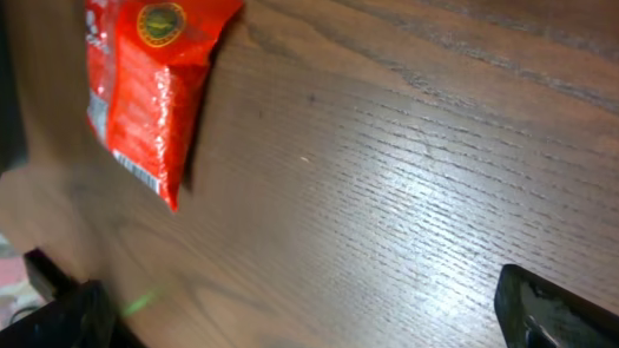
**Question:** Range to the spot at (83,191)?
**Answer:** 404 millimetres

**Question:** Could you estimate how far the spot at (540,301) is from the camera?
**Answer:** 81 millimetres

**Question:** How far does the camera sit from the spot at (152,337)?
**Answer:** 424 millimetres

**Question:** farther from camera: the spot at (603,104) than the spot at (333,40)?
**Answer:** nope

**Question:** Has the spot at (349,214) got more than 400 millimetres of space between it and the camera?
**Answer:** nope

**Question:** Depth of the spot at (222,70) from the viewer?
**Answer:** 229 millimetres

